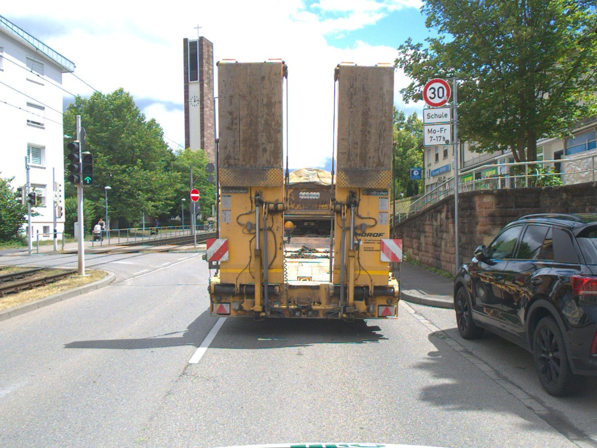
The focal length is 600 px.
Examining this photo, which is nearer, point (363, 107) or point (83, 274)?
point (363, 107)

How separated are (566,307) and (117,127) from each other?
175 feet

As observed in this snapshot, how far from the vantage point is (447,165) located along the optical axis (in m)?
46.6

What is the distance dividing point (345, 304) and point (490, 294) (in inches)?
69.9

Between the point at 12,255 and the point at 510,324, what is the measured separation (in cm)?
2711

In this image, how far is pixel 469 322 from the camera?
7863mm

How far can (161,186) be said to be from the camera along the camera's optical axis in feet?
198

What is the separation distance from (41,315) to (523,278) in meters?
7.19

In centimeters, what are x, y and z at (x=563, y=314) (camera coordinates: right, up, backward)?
(248, -80, -560)

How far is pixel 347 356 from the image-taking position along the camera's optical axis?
23.2 feet

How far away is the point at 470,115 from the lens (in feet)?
50.4

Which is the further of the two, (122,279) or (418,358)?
(122,279)

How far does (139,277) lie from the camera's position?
1617 cm

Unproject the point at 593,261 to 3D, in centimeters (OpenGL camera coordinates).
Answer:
(245, -30, -498)

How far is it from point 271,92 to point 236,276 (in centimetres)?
227

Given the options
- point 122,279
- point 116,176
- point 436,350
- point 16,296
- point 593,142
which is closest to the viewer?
point 436,350

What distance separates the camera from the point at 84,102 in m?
56.5

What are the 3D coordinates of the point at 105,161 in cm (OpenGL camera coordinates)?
(-1701, 524, -5319)

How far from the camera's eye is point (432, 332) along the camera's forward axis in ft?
27.0

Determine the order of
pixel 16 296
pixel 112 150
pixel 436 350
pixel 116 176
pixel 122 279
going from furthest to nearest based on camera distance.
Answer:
pixel 112 150, pixel 116 176, pixel 122 279, pixel 16 296, pixel 436 350

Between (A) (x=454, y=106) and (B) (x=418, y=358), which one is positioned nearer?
(B) (x=418, y=358)

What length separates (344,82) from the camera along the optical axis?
300 inches

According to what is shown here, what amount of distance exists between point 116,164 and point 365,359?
54087 mm
